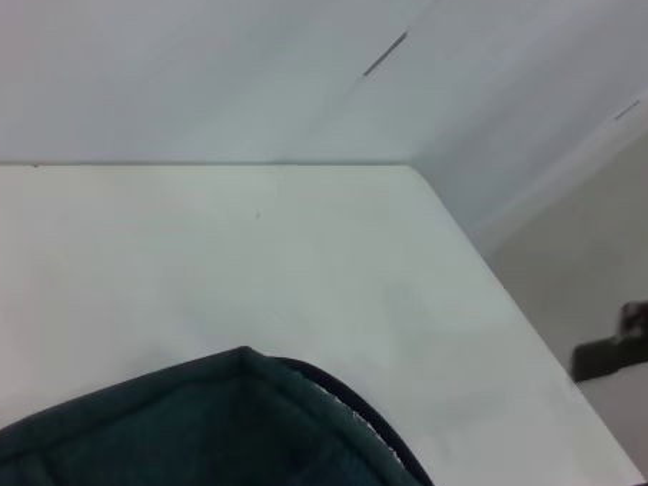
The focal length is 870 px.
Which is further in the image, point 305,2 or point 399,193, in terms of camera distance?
point 399,193

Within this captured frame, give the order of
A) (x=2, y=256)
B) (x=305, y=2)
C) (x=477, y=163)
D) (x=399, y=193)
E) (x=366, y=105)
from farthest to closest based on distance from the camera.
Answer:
(x=477, y=163) → (x=399, y=193) → (x=366, y=105) → (x=305, y=2) → (x=2, y=256)

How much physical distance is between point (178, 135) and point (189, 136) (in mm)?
12

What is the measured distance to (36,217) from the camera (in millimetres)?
470

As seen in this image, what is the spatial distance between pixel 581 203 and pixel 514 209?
156 mm

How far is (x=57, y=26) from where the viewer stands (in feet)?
1.323

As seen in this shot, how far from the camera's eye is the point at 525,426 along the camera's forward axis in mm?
731

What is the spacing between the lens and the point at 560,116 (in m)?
1.051

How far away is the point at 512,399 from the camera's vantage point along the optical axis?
0.745 m

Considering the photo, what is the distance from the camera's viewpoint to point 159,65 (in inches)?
18.83

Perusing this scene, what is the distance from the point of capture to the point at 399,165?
0.878 metres

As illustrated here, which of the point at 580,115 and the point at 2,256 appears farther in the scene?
the point at 580,115

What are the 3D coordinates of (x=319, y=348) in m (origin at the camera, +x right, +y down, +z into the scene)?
(-0.003, 0.071, 0.588)

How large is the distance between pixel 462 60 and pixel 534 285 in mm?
850

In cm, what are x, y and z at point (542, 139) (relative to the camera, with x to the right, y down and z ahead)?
(26.9, -12.8, 109.5)

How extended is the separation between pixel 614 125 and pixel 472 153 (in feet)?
1.157

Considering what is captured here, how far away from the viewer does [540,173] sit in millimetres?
1249
